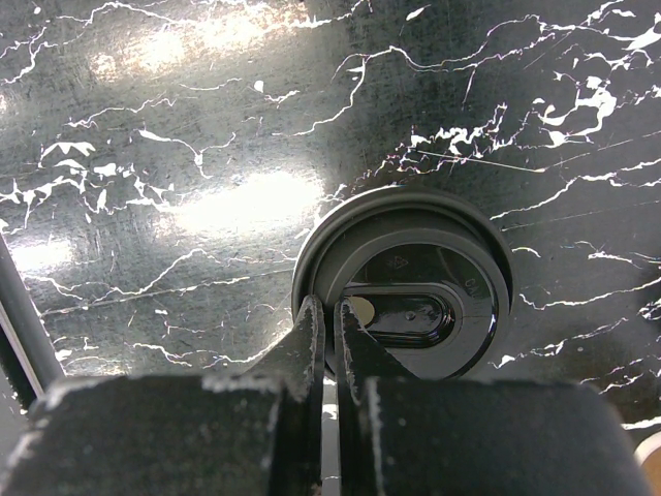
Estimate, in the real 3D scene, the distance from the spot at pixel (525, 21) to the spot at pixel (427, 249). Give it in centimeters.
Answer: 16.6 centimeters
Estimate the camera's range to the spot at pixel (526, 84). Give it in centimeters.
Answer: 22.7 centimeters
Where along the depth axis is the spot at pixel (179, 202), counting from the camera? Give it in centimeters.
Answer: 25.7 centimeters
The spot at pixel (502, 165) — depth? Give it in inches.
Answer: 9.5 inches
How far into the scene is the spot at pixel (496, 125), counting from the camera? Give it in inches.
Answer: 9.2 inches
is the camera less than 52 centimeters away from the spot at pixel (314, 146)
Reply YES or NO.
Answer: YES
